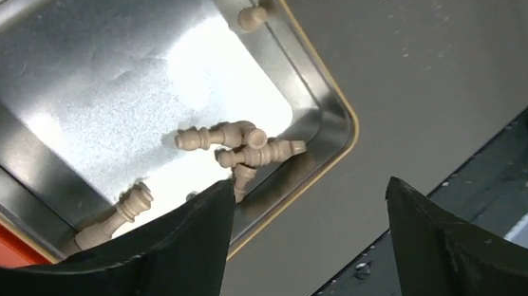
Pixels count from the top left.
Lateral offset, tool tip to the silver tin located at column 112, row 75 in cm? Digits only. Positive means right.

-12.1

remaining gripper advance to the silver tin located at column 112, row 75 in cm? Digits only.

9.4

